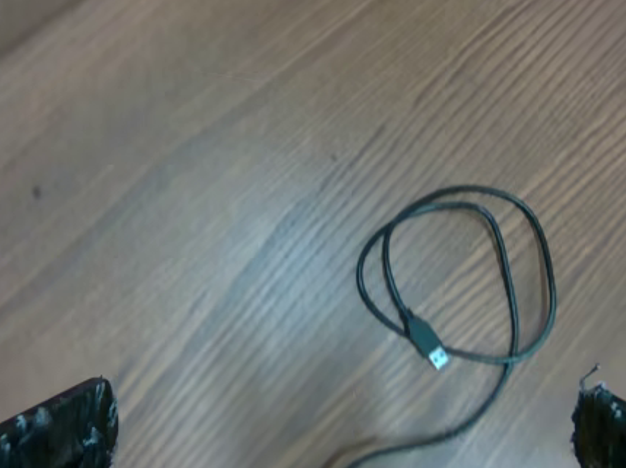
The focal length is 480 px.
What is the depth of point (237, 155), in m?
0.373
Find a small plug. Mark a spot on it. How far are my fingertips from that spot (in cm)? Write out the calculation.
Where the fingertips would meet: pixel (348, 409), depth ≈ 9.5 cm
Small plug: pixel (425, 337), depth ≈ 33.9 cm
Ahead = object depth - fingertip depth = 33.9 - 9.5 = 24.4 cm
Right of the fingertips ≈ 5.3 cm
Down from the fingertips ≈ 3.5 cm
Straight-line distance = sqrt(ahead^2 + right^2 + down^2) = sqrt(24.4^2 + 5.3^2 + 3.5^2) = 25.2 cm
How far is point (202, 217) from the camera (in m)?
0.359
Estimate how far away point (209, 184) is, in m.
0.365
